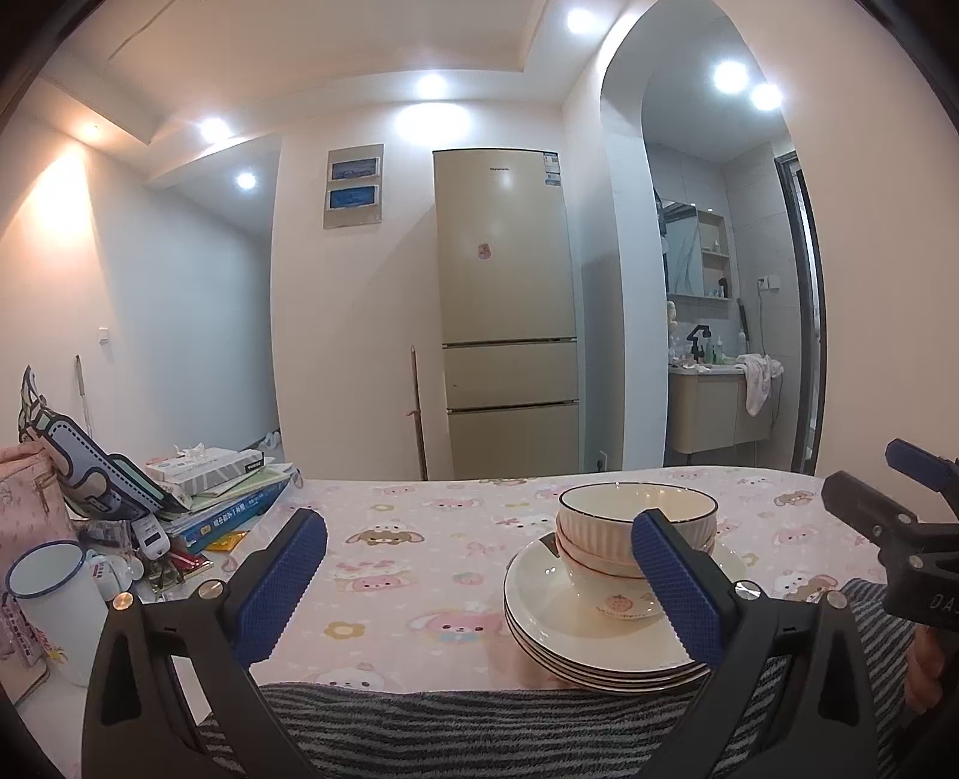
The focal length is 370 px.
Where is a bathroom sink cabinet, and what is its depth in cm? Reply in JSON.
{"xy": [716, 411], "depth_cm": 157.1}
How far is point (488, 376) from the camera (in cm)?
137.1
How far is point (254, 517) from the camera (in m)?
0.457
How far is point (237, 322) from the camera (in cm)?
305.3
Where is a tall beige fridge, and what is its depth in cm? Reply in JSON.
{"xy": [507, 312], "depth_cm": 134.3}
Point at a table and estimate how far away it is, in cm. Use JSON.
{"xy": [419, 539], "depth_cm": 42.7}
